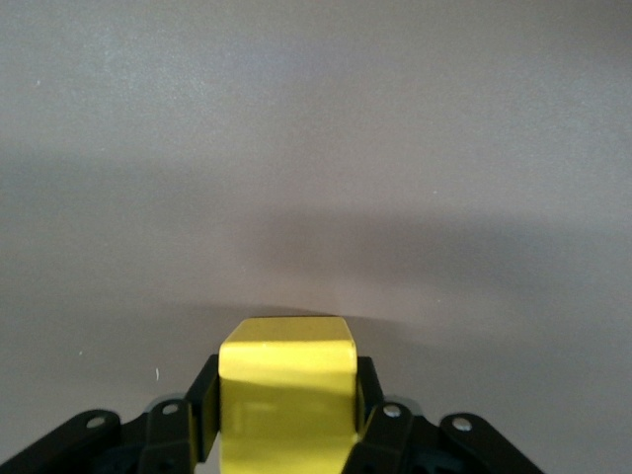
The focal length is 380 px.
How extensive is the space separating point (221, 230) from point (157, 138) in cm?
4.9

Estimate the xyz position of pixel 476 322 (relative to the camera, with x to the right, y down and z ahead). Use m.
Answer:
(0.076, 0.040, 0.183)

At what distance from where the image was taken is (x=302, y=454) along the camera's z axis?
13.3 cm

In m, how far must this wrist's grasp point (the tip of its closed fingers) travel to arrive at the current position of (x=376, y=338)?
0.046

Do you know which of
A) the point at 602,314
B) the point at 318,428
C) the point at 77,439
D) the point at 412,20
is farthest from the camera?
the point at 602,314

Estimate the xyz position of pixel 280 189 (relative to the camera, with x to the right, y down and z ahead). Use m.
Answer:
(-0.017, -0.022, 0.171)

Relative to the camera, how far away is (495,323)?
18.3 centimetres

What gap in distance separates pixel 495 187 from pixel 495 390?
10.2 centimetres

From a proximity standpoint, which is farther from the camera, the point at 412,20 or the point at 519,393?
the point at 519,393

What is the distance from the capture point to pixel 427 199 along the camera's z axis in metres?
0.171

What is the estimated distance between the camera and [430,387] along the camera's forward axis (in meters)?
0.190

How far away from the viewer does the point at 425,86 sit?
0.162m

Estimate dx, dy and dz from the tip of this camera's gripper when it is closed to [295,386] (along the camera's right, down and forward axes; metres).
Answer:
(0.003, -0.008, -0.032)

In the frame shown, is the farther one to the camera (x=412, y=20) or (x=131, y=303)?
(x=131, y=303)

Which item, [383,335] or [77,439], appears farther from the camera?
[383,335]

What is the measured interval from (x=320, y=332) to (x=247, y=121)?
0.094m

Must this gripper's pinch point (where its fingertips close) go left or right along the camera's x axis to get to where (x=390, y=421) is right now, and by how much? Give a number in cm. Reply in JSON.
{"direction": "right", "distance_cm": 3.2}

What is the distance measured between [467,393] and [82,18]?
0.244 metres

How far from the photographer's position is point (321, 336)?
0.464 ft

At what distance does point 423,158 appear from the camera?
16.8 centimetres

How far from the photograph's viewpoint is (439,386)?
7.47 inches

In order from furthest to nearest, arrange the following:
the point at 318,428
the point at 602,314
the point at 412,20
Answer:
the point at 602,314 > the point at 412,20 > the point at 318,428

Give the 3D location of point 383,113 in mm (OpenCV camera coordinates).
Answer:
(28, -54, 164)

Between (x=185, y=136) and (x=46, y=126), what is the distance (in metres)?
0.061

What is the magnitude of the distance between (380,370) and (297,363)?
0.071 meters

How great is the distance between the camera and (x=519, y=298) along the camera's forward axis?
0.180 m

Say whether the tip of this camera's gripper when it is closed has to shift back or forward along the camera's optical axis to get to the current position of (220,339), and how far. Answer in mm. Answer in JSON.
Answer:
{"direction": "forward", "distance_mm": 22}
